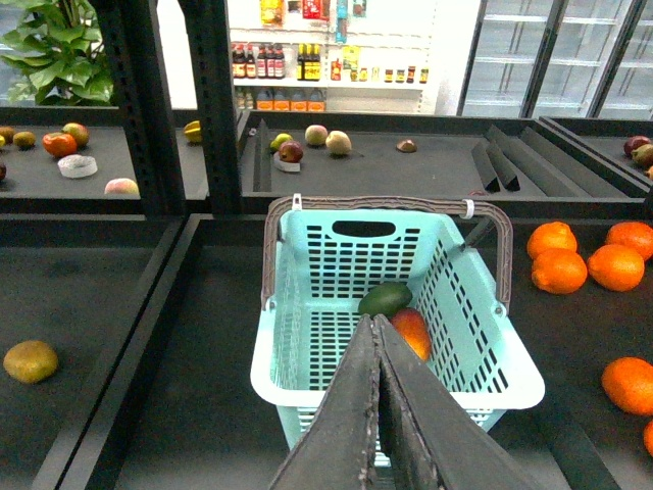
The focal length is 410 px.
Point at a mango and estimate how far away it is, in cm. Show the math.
Location: (411, 332)
Endpoints: (399, 311), (431, 349)
Apparent size = √((431 - 399)² + (349 - 311)²) = 50 px
Real size ≈ 7.8 cm
Depth = focal length · real size / apparent size = 410 · 7.8 / 50 = 64.0 cm
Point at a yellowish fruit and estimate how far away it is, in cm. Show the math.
Location: (31, 360)
Endpoints: (21, 342), (40, 381)
Apparent size = √((40 - 21)² + (381 - 342)²) = 43 px
Real size ≈ 6.5 cm
Depth = focal length · real size / apparent size = 410 · 6.5 / 43 = 62.0 cm
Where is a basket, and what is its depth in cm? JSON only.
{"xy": [307, 265], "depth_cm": 71.9}
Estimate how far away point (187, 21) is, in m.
0.712
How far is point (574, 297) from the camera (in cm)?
81.8
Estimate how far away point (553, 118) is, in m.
1.681
